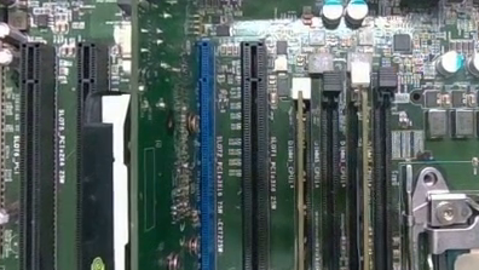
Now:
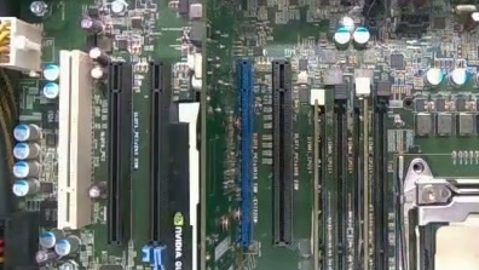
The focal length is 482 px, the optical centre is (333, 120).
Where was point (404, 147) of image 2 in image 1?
[412, 153]
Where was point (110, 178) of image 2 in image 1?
[24, 198]
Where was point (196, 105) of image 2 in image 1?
[125, 99]
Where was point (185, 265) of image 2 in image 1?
out of view
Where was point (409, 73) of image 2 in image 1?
[417, 58]
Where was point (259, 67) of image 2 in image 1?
[224, 50]
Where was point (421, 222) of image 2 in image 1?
[435, 249]
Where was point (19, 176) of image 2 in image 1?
out of view
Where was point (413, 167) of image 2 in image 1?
[423, 179]
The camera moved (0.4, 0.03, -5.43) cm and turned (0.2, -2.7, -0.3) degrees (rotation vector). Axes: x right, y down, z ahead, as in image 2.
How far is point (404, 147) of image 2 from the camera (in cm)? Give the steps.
In image 1: (412, 153)
Lens distortion: small
With the camera's turn undone = (412, 153) rotated by (-0.2, 2.7, 0.3) degrees = (435, 155)
Shift in x = 435 - 404 = 31 px
Pixels from centre = 435 - 333 = 102 px
Depth = (focal length * move right - pixels from centre * move ahead) / shift = (482 * 0.4 - 102 * (-5.43)) / 31 = (192.8 - (-553.86)) / 31 = 746.66 / 31 = 24.1 cm
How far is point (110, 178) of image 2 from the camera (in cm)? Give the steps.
In image 1: (24, 198)
Lens distortion: small
With the camera's turn undone = (24, 198) rotated by (-0.2, 2.7, 0.3) degrees = (55, 196)
Shift in x = 55 - 110 = -55 px
Pixels from centre = 55 - 333 = -278 px
Depth = (focal length * move right - pixels from centre * move ahead) / shift = (482 * 0.4 - (-278) * (-5.43)) / (-55) = (192.8 - 1509.54) / (-55) = -1316.74 / (-55) = 23.9 cm
